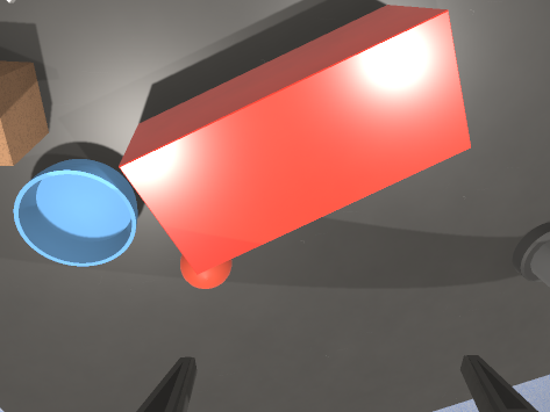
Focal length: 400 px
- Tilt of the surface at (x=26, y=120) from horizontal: 90°
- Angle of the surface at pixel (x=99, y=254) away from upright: 5°
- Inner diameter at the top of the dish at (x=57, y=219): 9.3 cm
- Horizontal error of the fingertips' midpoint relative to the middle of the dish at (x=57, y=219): 18.0 cm
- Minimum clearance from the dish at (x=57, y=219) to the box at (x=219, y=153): 3.6 cm
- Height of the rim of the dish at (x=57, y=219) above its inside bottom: 3.3 cm
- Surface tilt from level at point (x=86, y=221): 0°
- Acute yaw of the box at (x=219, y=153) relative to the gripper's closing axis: 22°
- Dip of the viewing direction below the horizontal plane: 61°
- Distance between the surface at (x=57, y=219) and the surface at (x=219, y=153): 21.4 cm
